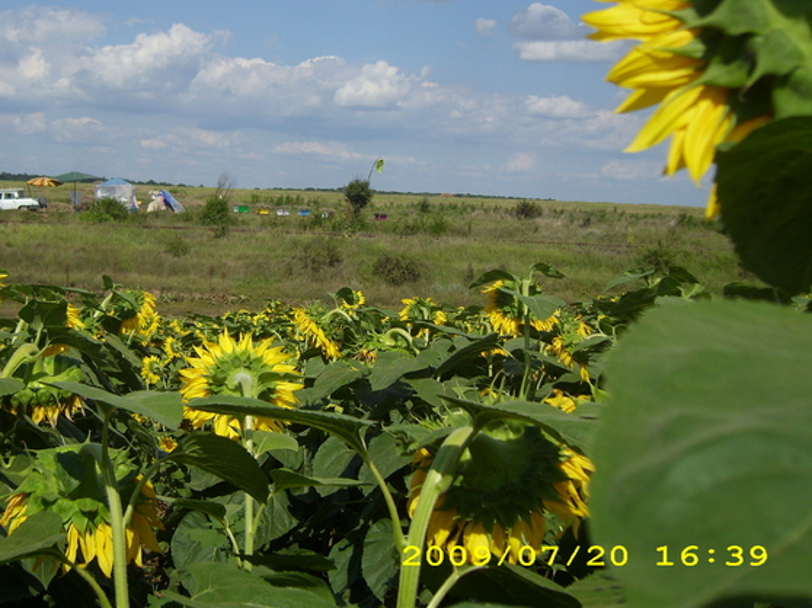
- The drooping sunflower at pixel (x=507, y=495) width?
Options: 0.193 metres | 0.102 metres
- 0.193 metres
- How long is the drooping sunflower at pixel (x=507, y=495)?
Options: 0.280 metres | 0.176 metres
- 0.280 metres
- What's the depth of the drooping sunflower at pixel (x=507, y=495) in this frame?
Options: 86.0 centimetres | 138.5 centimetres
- 138.5 centimetres
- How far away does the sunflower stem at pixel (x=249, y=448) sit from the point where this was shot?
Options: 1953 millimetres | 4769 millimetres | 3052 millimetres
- 1953 millimetres
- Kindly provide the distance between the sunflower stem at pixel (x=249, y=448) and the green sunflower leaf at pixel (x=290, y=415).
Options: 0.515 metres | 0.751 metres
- 0.751 metres
